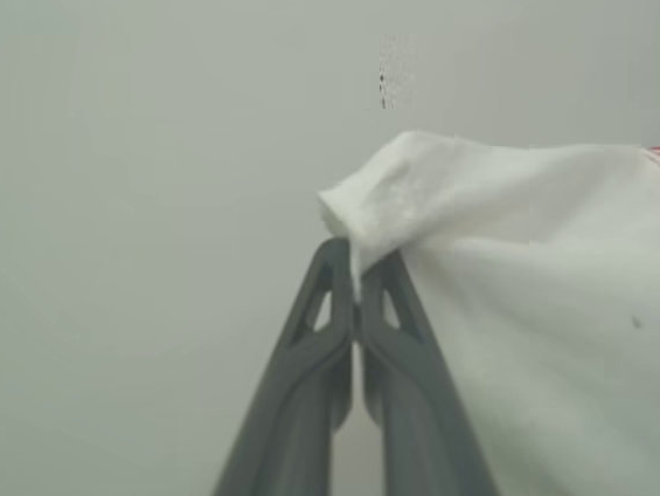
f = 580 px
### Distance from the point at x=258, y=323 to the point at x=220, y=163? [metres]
approximately 0.174 metres

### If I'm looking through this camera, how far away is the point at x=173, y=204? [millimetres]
approximately 592 millimetres

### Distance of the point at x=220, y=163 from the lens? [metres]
approximately 0.590 metres

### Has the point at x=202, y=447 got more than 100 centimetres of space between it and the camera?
no

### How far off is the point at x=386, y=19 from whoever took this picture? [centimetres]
approximately 58.5 centimetres

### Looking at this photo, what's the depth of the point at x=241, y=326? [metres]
approximately 0.618 metres

